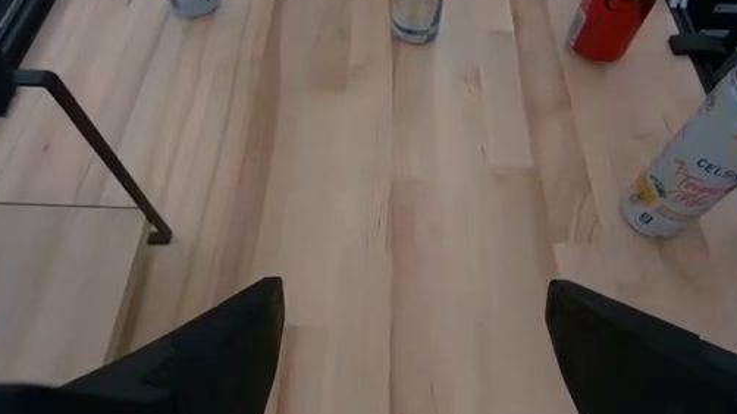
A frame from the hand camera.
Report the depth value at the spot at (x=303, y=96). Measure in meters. 0.49 m
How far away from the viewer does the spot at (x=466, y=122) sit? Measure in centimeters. 47 cm
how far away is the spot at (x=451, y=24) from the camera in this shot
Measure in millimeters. 549 mm
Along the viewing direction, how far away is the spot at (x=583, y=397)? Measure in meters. 0.09 m
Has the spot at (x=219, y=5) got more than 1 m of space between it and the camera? no
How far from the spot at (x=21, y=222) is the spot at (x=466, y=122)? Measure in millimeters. 385 mm
